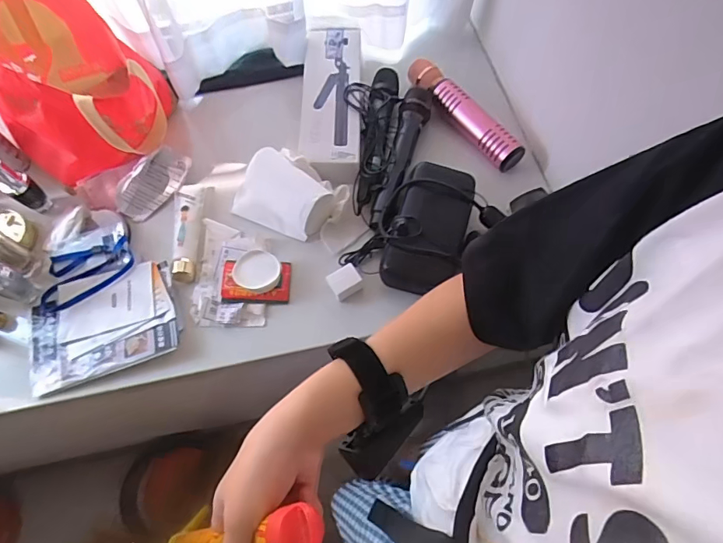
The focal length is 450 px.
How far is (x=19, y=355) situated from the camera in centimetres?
63.3

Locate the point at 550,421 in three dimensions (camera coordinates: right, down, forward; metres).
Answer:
(0.089, 0.071, 0.216)

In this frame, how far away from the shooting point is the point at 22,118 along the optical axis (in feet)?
2.089

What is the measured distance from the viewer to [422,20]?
0.912m

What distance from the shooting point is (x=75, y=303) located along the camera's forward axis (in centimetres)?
63.1

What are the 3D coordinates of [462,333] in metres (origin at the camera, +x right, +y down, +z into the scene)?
(0.073, 0.045, 0.333)

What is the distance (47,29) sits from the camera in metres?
0.712

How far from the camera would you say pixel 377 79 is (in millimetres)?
744

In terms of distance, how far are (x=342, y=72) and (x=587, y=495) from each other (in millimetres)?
716

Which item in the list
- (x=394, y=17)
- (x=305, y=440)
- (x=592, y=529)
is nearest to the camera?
(x=592, y=529)

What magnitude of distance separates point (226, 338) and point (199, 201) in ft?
0.729

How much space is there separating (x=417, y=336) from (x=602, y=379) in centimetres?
14.7

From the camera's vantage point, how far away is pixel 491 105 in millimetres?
879

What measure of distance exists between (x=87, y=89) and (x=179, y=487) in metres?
0.874

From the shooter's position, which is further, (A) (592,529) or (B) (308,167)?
(B) (308,167)

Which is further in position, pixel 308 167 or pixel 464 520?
pixel 308 167

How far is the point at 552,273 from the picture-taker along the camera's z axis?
29.2cm

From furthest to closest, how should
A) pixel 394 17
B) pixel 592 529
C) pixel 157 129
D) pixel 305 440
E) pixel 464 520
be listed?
pixel 394 17 → pixel 157 129 → pixel 464 520 → pixel 305 440 → pixel 592 529

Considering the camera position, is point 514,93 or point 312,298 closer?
point 312,298

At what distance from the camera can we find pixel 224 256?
66.2 centimetres

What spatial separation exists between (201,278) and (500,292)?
455 mm

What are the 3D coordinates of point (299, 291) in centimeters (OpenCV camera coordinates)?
(-8.9, 2.9, 64.1)

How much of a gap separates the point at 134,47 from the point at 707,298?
0.912 m
